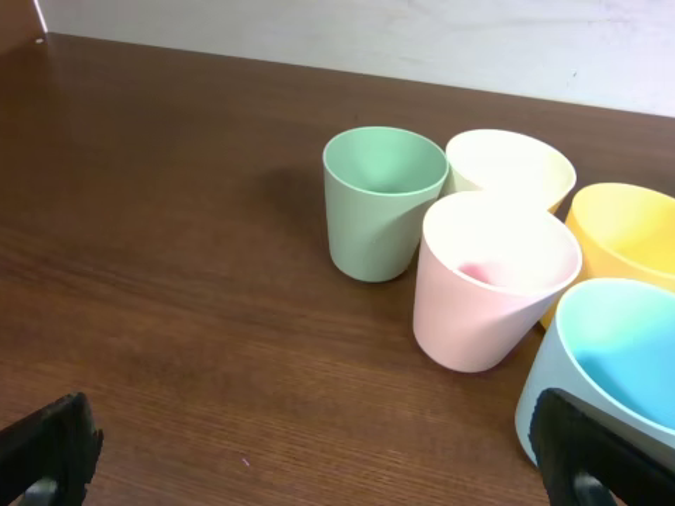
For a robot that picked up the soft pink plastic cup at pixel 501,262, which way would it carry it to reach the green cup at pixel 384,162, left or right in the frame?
Left
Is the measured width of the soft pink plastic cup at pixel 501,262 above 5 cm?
Yes
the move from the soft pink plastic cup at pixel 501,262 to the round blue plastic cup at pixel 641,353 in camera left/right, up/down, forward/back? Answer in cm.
Right: 4.9 cm, down: 4.4 cm, back: 5.1 cm
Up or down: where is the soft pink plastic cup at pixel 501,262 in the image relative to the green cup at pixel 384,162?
Down
